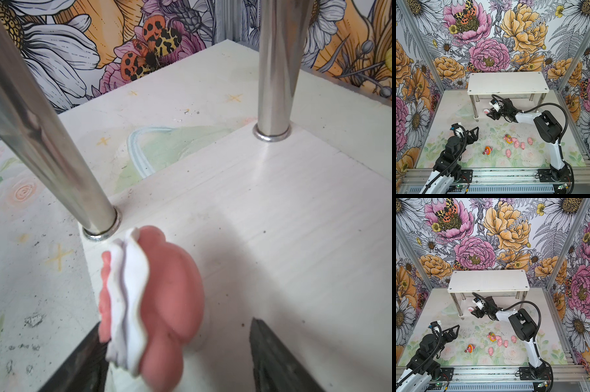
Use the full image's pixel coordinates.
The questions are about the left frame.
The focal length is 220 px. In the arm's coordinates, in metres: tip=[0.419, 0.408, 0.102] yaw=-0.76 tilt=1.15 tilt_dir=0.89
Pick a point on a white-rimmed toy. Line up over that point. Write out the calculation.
White-rimmed toy: at (153, 298)
Going straight down, the gripper lands at: (176, 332)
Offset right in the image ≈ -0.001 m
Offset up in the image ≈ 0.003 m
Image right, in the arm's axes = (cos(yaw), sin(yaw)) = (cos(-0.76), sin(-0.76)) = (0.725, -0.689)
Image up, in the arm's axes = (-sin(yaw), cos(yaw)) = (0.689, 0.725)
Move = offset right × image right + offset up × image up = -0.001 × (0.725, -0.689) + 0.003 × (0.689, 0.725) = (0.001, 0.003) m
Target = tip + move = (0.419, 0.408) + (0.001, 0.003) = (0.420, 0.411) m
Distance to move = √(0.001² + 0.003²) = 0.003 m
Already lined up (within 0.02 m)? 0.003 < 0.02, so yes
